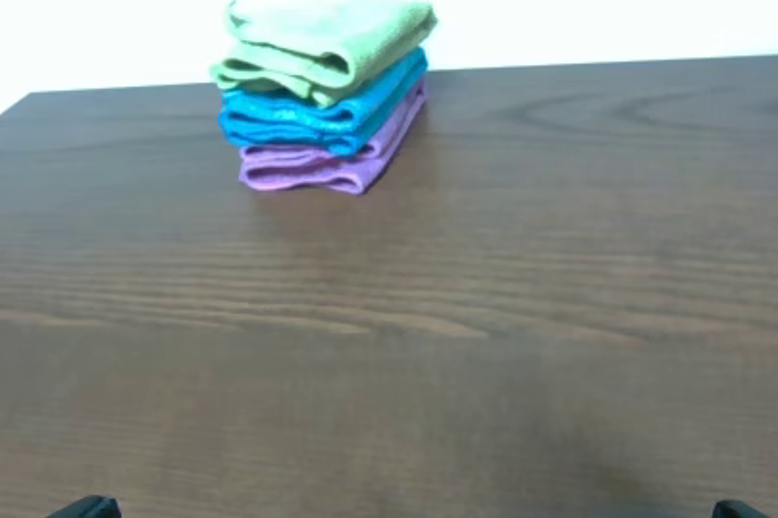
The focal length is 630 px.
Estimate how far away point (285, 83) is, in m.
0.410
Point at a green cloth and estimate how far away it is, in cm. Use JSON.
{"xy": [318, 43], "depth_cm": 40.2}
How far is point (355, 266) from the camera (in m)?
0.380
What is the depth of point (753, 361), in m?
0.293
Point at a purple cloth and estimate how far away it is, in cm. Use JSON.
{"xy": [280, 166], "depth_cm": 44.7}
